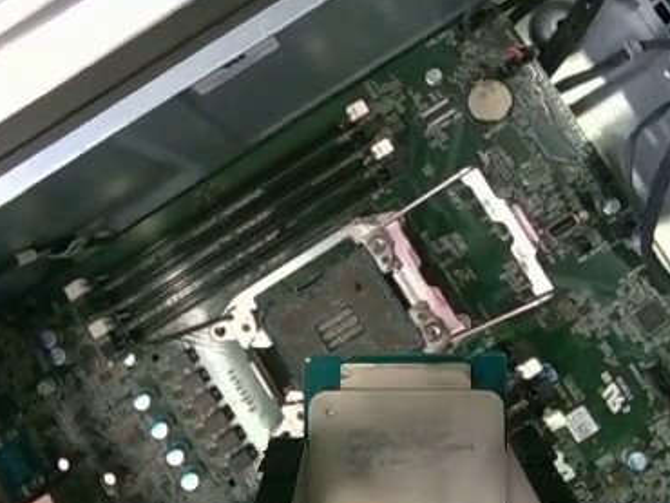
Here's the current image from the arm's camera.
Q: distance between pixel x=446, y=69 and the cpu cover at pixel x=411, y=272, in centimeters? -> 9.5
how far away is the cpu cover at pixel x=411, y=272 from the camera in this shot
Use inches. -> 12.6
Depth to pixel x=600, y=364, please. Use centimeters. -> 32.4
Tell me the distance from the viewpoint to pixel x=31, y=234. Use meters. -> 0.279
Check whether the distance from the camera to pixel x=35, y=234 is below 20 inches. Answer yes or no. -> yes
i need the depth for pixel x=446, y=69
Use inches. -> 12.9
